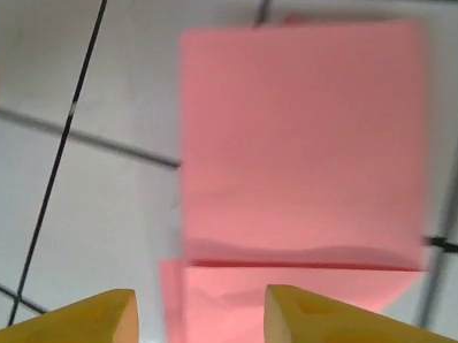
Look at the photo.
**Left/right offset of the pink paper at x=303, y=117 with respect to the end effector? No need to be exact. Say it as you would aloud.**
Right forty-eight millimetres

**What's the distance from my viewpoint to the pink paper at x=303, y=117? No need to be exact. Say it as you would aloud.**
Two hundred two millimetres

